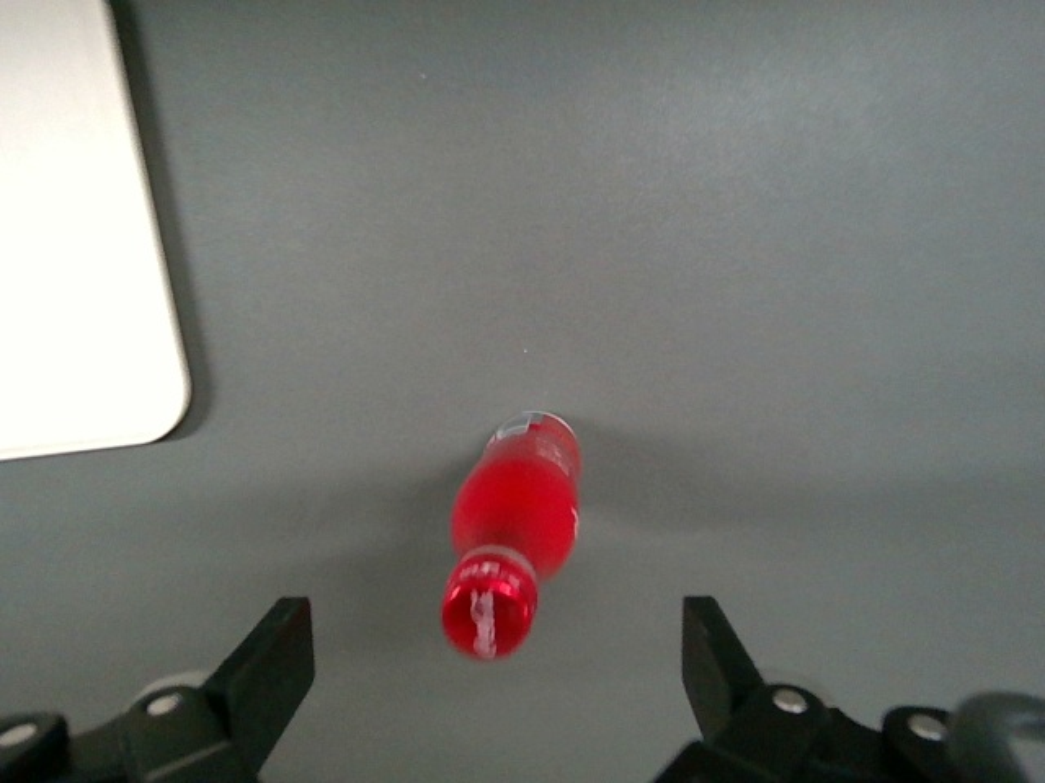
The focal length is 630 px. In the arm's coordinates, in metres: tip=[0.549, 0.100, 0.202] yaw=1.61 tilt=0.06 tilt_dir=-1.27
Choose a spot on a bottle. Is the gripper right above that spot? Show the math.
Bottle: at (518, 517)
Where the gripper would land: (501, 563)
Gap right in the image ≈ 0.002 m
Gap up in the image ≈ -0.001 m
Image right, in the arm's axes = (cos(yaw), sin(yaw)) = (cos(1.61), sin(1.61)) = (-0.039, 0.999)
Image up, in the arm's axes = (-sin(yaw), cos(yaw)) = (-0.999, -0.039)
Move = gap right × image right + gap up × image up = 0.002 × (-0.039, 0.999) + (-0.001) × (-0.999, -0.039) = (0.001, 0.002) m
Goal = tip + move = (0.549, 0.100) + (0.001, 0.002) = (0.550, 0.102) m
Length of the move = √(0.001² + 0.002²) = 0.002 m
Lined up (within 0.02 m)? 0.002 < 0.02, so yes
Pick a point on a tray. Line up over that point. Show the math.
Tray: at (74, 245)
Where the gripper would land: (501, 563)
Gap right in the image ≈ -0.252 m
Gap up in the image ≈ 0.111 m
Image right, in the arm's axes = (cos(yaw), sin(yaw)) = (cos(1.61), sin(1.61)) = (-0.039, 0.999)
Image up, in the arm's axes = (-sin(yaw), cos(yaw)) = (-0.999, -0.039)
Move = gap right × image right + gap up × image up = -0.252 × (-0.039, 0.999) + 0.111 × (-0.999, -0.039) = (-0.101, -0.256) m
Goal = tip + move = (0.549, 0.100) + (-0.101, -0.256) = (0.448, -0.156) m
Length of the move = √((-0.101)² + (-0.256)²) = 0.275 m
Lined up before moving (within 0.02 m)? 0.275 ≥ 0.02, so no
